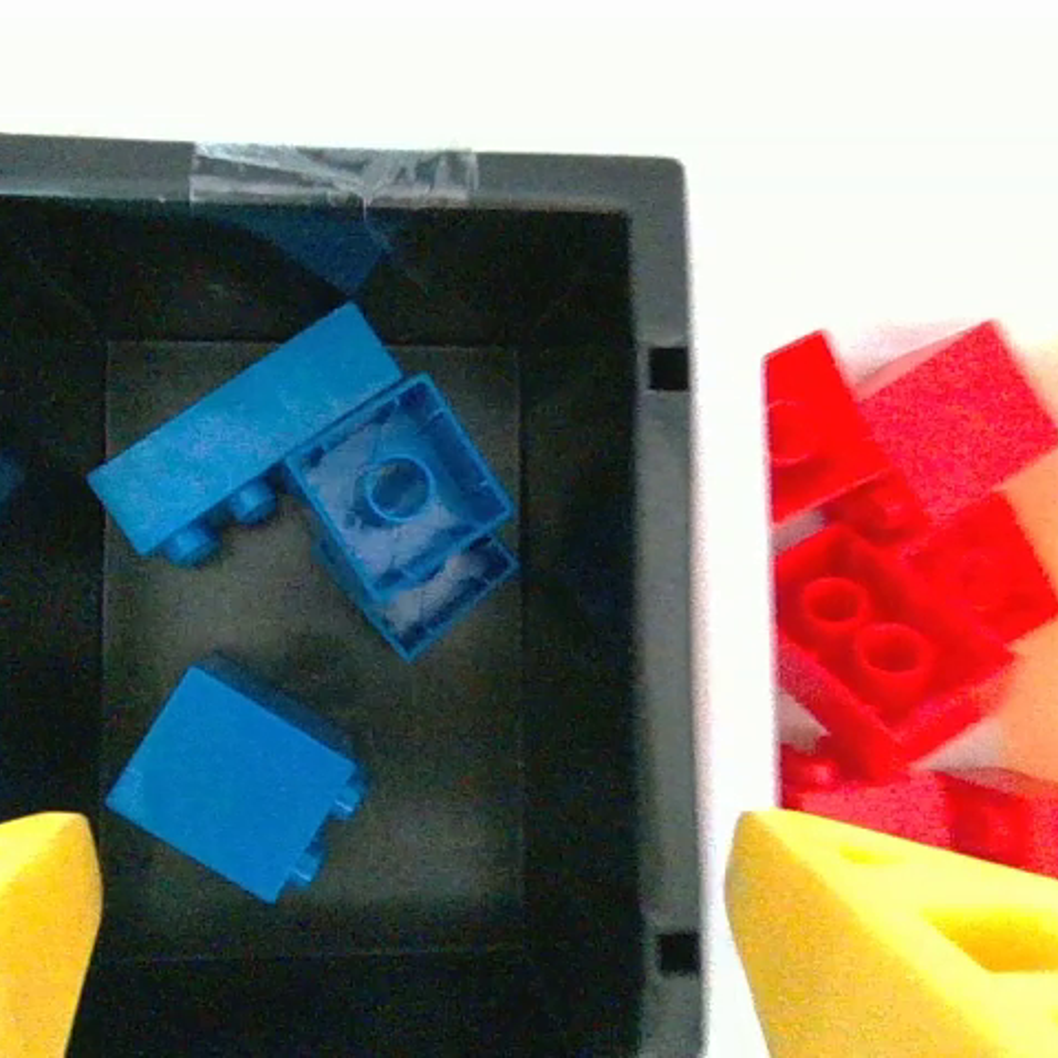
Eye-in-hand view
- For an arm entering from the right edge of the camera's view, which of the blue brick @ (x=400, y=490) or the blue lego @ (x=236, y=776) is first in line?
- the blue brick
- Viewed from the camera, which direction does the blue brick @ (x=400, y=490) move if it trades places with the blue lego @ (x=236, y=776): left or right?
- left
